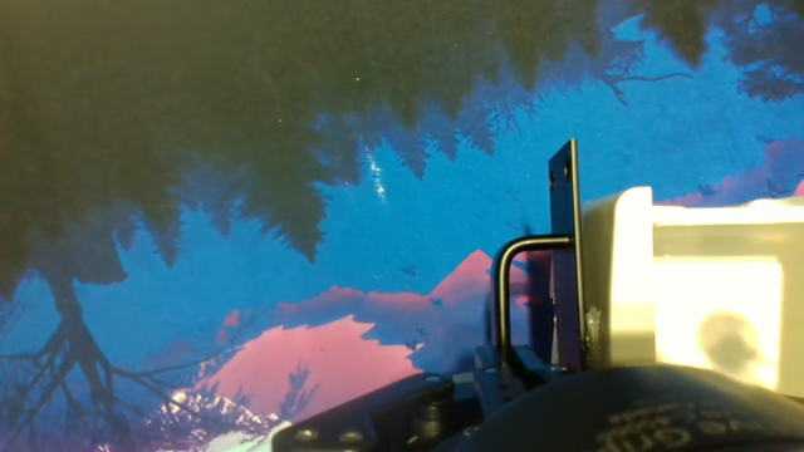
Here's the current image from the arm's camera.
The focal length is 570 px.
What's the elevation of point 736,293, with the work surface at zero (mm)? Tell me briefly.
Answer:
Its height is 34 millimetres.
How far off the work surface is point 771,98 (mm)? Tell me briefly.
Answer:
It's 0 millimetres up.
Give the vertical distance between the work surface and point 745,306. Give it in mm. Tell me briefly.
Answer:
It's 30 millimetres up.
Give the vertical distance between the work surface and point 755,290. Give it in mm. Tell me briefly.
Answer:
Its height is 29 millimetres.
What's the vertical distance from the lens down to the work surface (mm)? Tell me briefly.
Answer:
It's 371 millimetres up.
